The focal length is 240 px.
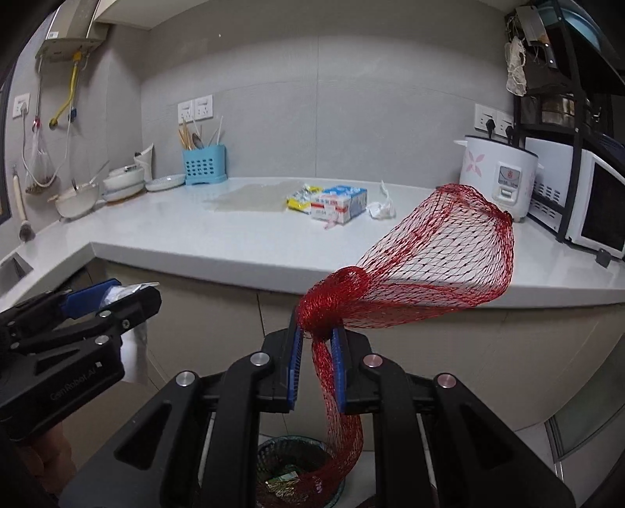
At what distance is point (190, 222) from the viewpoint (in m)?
0.412

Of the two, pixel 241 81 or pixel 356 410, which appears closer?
pixel 356 410

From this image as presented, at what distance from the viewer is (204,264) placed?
30.2 cm

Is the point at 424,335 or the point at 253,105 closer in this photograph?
the point at 424,335

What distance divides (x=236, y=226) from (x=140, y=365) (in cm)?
31.0

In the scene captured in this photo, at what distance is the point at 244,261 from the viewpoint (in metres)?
0.289

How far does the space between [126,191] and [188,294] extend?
58.3cm

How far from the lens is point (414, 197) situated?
0.598 m

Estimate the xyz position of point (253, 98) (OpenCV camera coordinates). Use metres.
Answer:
(-0.218, -0.517, 0.658)

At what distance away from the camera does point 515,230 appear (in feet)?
1.401

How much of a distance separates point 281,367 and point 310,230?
308 mm

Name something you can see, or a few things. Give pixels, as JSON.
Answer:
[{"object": "shelf", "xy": [575, 78]}]

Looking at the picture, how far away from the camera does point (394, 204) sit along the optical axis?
52.3 cm

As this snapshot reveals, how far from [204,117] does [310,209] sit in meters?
0.623

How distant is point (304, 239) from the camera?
0.345m

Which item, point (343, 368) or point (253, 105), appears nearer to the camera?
point (343, 368)

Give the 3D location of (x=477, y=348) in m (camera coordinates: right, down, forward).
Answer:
(0.263, 0.157, 0.314)

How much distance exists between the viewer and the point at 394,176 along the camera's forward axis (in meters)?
0.715
